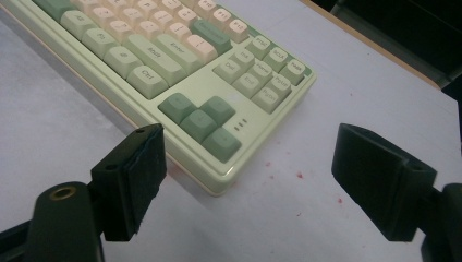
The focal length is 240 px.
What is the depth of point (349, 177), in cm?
9.1
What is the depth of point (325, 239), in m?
0.162
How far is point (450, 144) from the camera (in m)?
0.295
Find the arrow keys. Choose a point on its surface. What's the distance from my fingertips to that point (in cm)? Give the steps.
Where the fingertips would meet: at (249, 149), depth ≈ 11.2 cm
Arrow keys: at (198, 123), depth ≈ 14.7 cm
Forward = object depth - fingertip depth = 14.7 - 11.2 = 3.5 cm
Right of the fingertips ≈ -2.8 cm
Down from the fingertips ≈ -1.3 cm
Straight-line distance = √(forward² + right² + down²) = √(3.5² + (-2.8)² + (-1.3)²) = 4.7 cm
